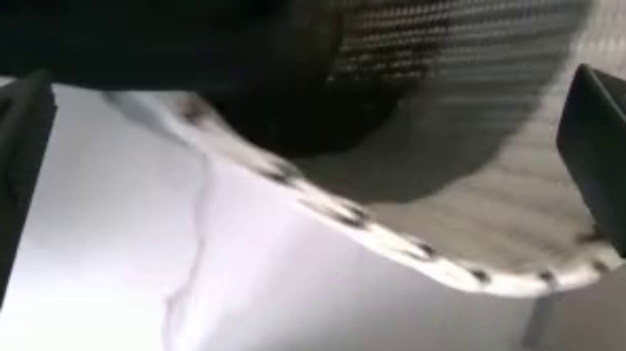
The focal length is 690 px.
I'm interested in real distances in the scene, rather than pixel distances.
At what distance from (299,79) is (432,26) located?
0.15m

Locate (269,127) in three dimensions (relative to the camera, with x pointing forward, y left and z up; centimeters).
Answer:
(68.5, 4.4, 4.8)

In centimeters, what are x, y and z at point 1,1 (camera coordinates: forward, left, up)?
(18.3, 8.8, 4.9)

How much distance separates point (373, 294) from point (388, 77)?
33.3cm

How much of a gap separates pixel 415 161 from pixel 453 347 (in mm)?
557

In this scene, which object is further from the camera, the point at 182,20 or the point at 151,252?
the point at 151,252

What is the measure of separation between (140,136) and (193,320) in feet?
0.71

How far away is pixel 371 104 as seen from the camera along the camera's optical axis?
2.217ft

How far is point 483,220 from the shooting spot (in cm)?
42.4

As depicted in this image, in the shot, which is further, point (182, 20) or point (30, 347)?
point (30, 347)

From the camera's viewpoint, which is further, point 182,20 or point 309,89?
point 309,89

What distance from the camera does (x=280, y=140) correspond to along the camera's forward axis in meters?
0.66

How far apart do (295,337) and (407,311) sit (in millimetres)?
179

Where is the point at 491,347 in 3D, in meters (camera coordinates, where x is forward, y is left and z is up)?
(1.073, -0.264, -0.254)

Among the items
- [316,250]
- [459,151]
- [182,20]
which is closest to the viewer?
[182,20]

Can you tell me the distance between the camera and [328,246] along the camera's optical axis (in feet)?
2.80

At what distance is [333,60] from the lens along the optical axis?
743 millimetres

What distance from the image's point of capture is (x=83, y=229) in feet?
2.21

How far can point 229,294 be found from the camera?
2.583 feet

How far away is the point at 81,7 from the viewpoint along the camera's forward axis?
20.0 cm

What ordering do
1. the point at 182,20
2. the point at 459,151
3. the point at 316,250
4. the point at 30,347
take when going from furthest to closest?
the point at 316,250
the point at 30,347
the point at 459,151
the point at 182,20

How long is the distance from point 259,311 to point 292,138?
0.822 ft

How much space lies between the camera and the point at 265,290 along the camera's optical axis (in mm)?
813
